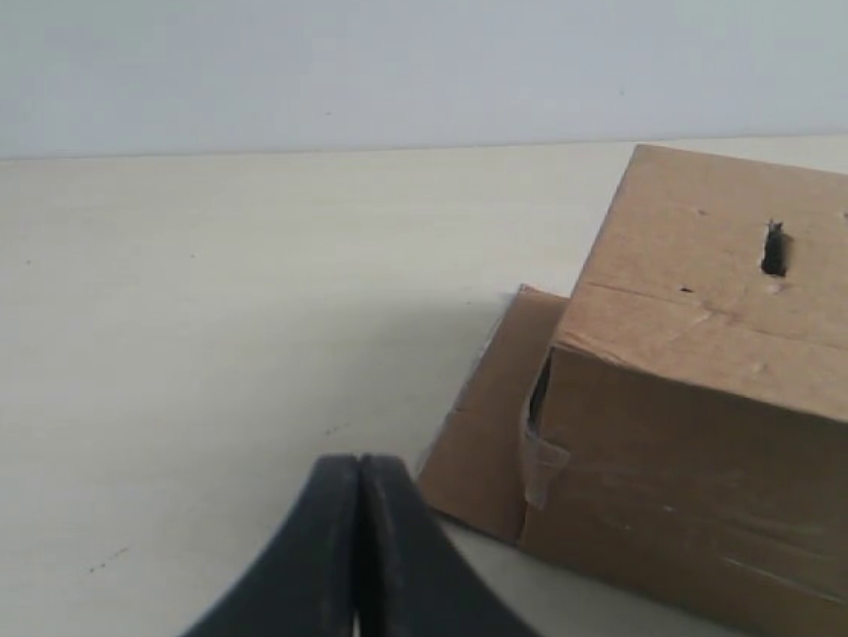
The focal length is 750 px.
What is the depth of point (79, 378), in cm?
42.4
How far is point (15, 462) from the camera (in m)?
0.373
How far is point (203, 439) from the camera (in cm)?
38.1
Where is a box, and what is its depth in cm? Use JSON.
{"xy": [696, 436], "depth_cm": 25.9}
